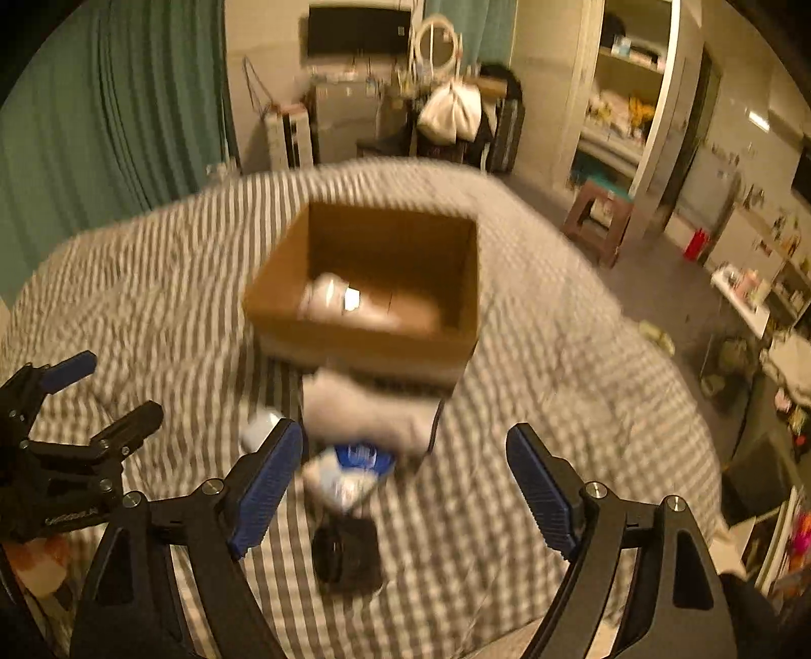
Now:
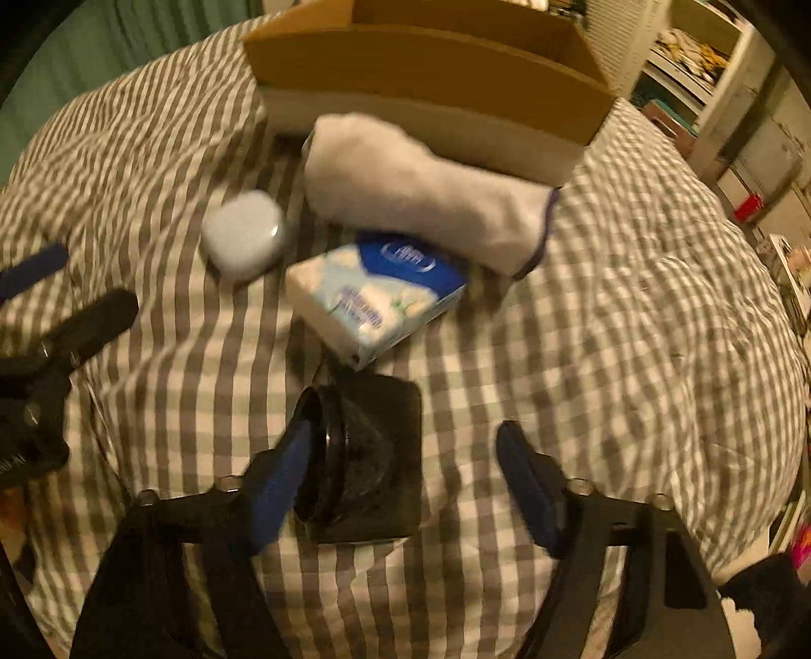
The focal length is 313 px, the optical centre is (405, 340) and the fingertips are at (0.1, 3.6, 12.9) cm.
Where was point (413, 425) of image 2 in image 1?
[373, 538]
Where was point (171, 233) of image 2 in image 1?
[217, 432]
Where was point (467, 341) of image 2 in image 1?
[401, 490]
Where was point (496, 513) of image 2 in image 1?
[426, 578]
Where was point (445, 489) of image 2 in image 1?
[395, 567]
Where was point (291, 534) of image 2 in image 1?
[318, 593]
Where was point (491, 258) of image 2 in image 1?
[406, 451]
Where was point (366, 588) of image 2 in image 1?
[361, 622]
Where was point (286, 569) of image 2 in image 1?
[316, 613]
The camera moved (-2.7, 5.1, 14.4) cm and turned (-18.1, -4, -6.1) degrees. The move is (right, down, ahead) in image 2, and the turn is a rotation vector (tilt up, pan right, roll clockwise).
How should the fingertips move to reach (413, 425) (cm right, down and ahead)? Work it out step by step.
Match in image 1: (373, 538)
Lens distortion: too large to triangulate
Depth ≈ 12.3 cm
Right of the camera = (x - centre x) × depth / focal length = (413 - 405) × 12.3 / 313 = 0.3 cm
Down from the camera = (y - centre y) × depth / focal length = (425 - 340) × 12.3 / 313 = 3.3 cm
Offset = (right, down, depth) - fingertips = (0.3, 3.3, 12.3) - (0.1, 3.6, 12.9) = (0.2, -0.3, -0.6) cm
Between the fingers? yes
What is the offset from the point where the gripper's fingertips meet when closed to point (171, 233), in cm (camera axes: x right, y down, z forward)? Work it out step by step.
Match in image 1: (217, 432)
Lens distortion: too large to triangulate
Depth ≈ 14.8 cm
Right of the camera ≈ -14.8 cm
Down from the camera ≈ -6.7 cm
Offset = (right, down, depth) - fingertips = (-14.8, -6.7, 14.8) - (0.1, 3.6, 12.9) = (-14.9, -10.3, 1.9) cm
Between the fingers? no
